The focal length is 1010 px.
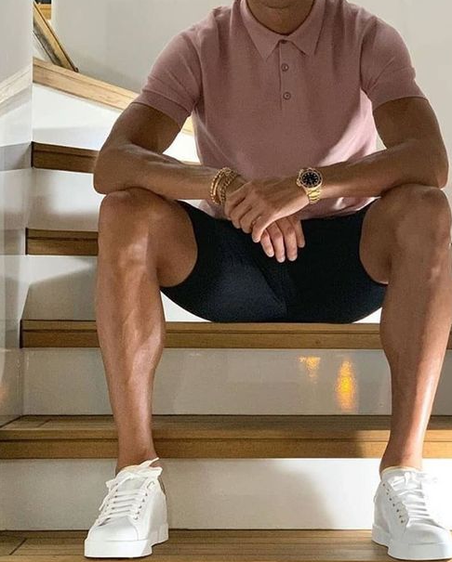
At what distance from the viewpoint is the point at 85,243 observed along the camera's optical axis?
223cm

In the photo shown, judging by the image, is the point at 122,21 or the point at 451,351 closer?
the point at 451,351

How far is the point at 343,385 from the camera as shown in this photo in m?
2.00

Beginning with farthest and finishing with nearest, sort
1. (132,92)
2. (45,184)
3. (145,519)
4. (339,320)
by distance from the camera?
1. (132,92)
2. (45,184)
3. (339,320)
4. (145,519)

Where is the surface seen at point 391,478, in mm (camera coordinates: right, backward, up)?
(262, -1601, -314)

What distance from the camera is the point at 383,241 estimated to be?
175 centimetres

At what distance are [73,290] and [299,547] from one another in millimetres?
869

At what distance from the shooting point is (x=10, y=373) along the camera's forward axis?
1936mm

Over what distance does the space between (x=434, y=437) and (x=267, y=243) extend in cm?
44

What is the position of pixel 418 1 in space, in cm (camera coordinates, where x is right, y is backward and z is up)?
(48, -252, 71)

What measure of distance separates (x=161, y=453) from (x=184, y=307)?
13.5 inches

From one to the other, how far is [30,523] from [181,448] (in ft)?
0.98

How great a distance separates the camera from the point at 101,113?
2791mm

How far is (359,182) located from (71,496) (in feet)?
2.43

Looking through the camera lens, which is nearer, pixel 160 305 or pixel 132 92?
pixel 160 305

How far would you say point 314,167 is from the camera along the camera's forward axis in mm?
1817

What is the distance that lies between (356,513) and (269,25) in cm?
101

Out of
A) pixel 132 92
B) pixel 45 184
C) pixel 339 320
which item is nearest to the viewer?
pixel 339 320

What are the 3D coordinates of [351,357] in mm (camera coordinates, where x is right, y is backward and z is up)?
(248, -2001, -151)

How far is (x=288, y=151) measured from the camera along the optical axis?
2058 millimetres

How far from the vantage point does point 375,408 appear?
2011 mm

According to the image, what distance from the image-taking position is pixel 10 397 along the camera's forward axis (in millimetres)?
1934

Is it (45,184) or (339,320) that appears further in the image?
(45,184)
